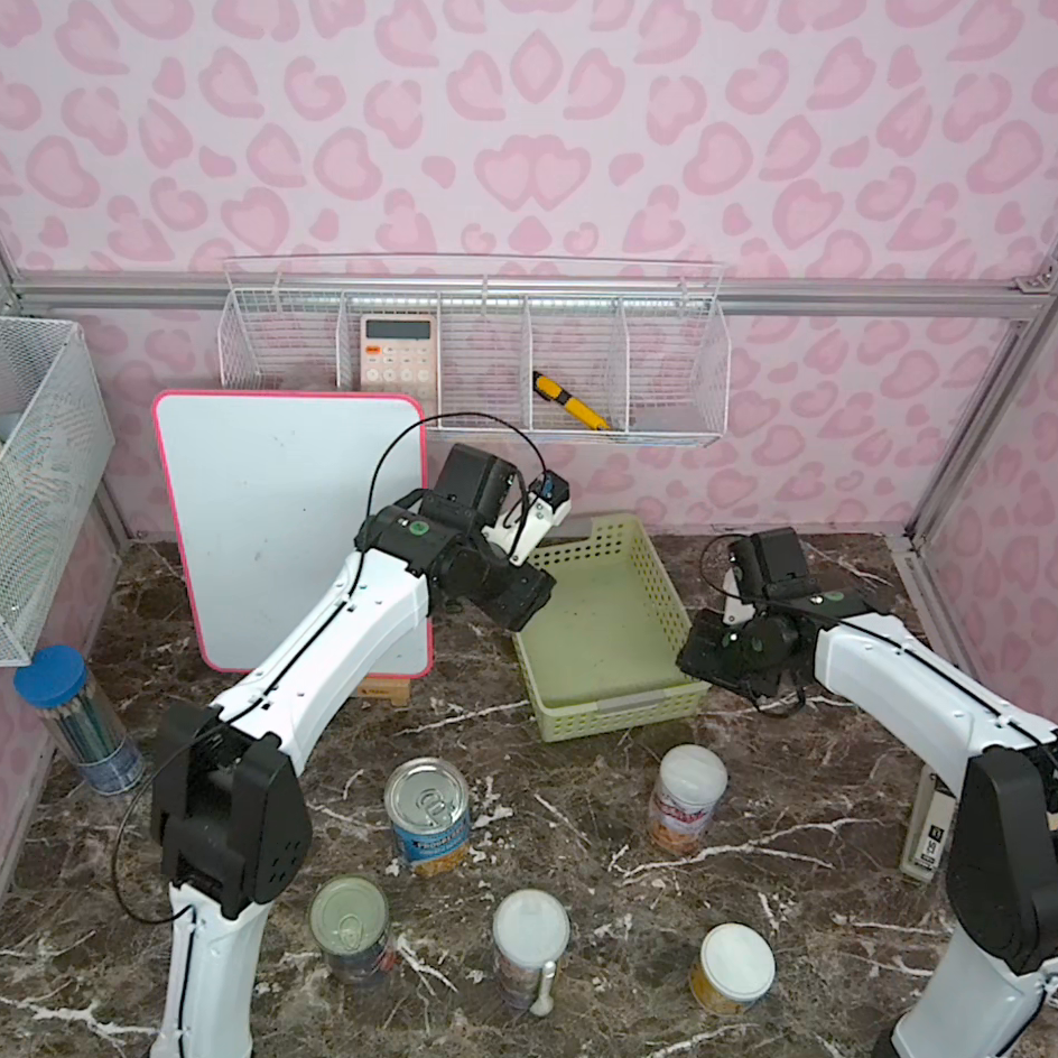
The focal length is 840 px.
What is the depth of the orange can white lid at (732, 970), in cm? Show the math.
Edge pixels: (688, 970), (776, 970)
Real size ~ 8.0 cm
Size in the image = 776 - 688 = 88 px
Depth = focal length * real size / size in the image = 840 * 8.0 / 88 = 76.4 cm
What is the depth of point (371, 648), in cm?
60.8
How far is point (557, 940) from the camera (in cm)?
72.7
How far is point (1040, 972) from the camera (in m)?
0.524
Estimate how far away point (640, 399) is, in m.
1.035
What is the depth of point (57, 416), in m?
0.952
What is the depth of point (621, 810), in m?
0.952
